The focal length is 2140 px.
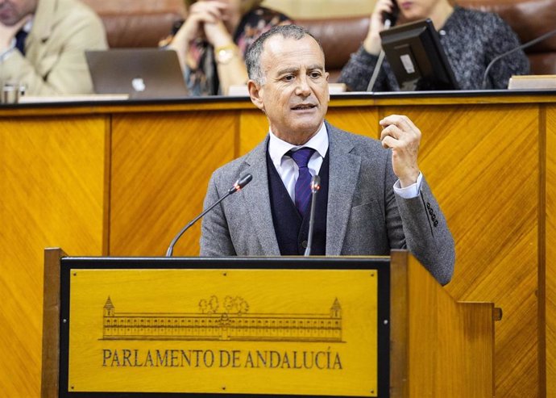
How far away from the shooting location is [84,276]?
12.6 ft

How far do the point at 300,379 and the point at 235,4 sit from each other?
4.60m

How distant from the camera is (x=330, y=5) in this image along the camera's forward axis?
9953 mm

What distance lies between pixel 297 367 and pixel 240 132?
262 cm

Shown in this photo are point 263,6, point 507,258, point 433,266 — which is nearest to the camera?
point 433,266

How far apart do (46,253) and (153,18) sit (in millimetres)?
5587

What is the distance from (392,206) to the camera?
487 centimetres

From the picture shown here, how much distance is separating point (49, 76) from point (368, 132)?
2159 millimetres

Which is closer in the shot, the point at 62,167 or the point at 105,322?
the point at 105,322

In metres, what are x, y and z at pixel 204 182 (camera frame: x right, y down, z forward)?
(-0.22, -0.05, 6.28)

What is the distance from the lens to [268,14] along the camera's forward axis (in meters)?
8.03

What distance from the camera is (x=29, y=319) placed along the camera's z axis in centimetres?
626

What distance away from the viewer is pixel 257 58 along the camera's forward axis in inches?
203

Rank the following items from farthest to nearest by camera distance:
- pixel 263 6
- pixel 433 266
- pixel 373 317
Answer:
pixel 263 6, pixel 433 266, pixel 373 317

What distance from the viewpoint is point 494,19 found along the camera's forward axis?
23.4 feet

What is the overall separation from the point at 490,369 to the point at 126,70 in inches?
130

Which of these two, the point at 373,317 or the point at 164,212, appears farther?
the point at 164,212

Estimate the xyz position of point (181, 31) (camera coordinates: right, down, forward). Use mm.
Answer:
(-364, -630, 8070)

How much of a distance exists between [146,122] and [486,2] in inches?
85.4

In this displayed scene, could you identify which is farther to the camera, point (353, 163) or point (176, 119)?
point (176, 119)

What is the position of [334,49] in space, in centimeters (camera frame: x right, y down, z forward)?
(23, -61, 867)

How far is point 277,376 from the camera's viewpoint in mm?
3672

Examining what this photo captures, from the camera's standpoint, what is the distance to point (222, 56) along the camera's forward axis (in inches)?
308
